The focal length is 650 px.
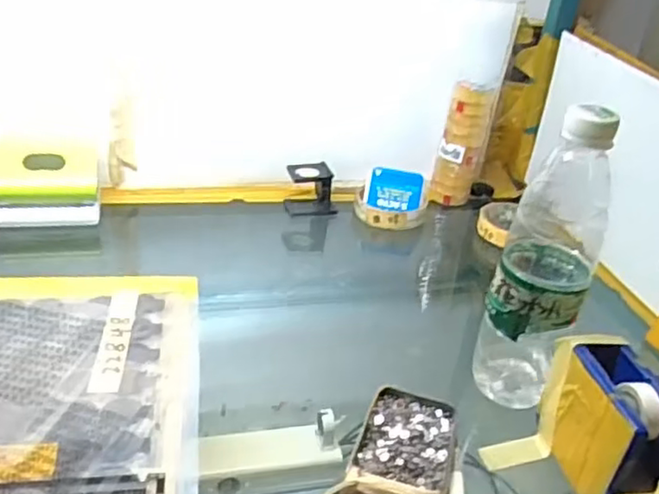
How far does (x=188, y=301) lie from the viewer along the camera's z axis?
0.56 meters

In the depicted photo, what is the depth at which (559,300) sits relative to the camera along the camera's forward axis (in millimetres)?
440

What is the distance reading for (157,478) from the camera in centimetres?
40.0

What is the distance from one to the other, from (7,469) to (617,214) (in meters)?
0.61

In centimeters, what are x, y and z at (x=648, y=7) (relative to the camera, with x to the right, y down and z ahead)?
(44.8, -33.7, 90.2)

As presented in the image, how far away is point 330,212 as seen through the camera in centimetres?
75.6

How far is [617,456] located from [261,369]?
1.497 feet

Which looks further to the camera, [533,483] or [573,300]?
[533,483]

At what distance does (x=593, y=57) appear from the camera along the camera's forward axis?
72.0 cm

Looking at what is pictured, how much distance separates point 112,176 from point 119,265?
0.12 m

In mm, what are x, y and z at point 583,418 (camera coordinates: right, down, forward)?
(164, 111, 416)

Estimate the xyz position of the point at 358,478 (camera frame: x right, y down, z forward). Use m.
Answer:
(0.017, 0.140, 0.392)

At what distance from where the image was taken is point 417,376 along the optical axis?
79.9 cm

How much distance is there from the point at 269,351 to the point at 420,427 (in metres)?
0.37

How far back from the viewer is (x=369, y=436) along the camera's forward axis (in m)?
0.44

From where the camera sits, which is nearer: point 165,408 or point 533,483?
point 165,408

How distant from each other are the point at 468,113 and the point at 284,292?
0.33 m

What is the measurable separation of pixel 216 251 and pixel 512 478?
0.43 metres

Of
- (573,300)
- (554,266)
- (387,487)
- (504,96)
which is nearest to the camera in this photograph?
(387,487)

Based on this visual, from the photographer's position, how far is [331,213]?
0.76 m

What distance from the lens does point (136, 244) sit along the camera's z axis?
31.76 inches

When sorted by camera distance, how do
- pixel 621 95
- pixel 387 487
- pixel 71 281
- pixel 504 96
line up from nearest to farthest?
pixel 387 487 < pixel 71 281 < pixel 621 95 < pixel 504 96

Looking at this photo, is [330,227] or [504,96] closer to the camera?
[330,227]
